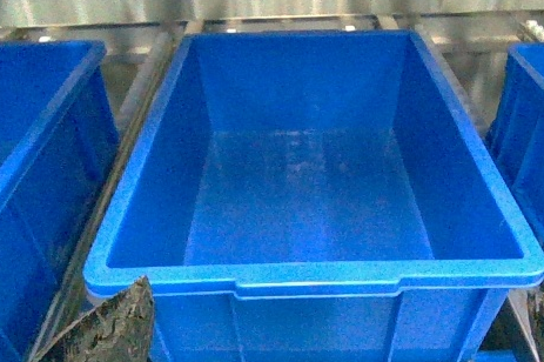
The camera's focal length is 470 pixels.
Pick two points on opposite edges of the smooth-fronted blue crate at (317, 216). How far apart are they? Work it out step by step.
Real size ≈ 35.1 cm
Edge pixels: (109, 208), (512, 199)
Size in pixels = √((512 − 109)² + (208 − 199)²) = 403 px
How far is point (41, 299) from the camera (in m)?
0.509
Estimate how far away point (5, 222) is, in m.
0.442
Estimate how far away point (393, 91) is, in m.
0.766
